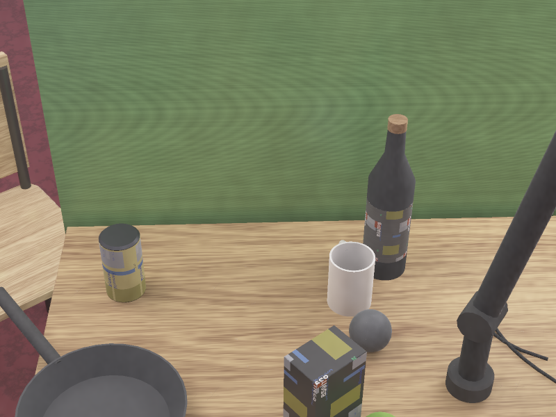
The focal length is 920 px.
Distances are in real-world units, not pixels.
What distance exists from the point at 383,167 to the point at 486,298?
0.301 metres

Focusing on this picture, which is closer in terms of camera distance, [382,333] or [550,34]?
[382,333]

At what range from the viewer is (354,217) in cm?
171.2

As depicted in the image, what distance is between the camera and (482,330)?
4.135 ft

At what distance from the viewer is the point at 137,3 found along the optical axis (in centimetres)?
142.6

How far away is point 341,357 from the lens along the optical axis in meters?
1.192

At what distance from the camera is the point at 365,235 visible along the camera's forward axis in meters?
1.538

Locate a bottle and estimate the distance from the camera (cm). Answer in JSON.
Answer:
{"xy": [390, 203], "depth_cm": 146.0}

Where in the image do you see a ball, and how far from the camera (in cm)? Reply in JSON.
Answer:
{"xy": [370, 330], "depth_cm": 139.0}

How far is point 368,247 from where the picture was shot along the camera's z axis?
1.480 meters

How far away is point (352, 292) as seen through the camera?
1.461 meters

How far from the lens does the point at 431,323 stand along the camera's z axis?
4.865ft

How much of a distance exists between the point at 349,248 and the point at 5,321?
4.991ft

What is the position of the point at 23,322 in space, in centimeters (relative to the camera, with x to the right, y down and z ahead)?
(-38.8, 17.4, 139.6)

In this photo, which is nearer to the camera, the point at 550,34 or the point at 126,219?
the point at 550,34

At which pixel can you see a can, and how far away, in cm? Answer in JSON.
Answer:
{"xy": [122, 263], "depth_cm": 145.8}

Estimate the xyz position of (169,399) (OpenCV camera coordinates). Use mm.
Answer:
(-159, 281, 1342)

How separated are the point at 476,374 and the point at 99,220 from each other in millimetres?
748

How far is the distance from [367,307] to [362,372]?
11.24 inches
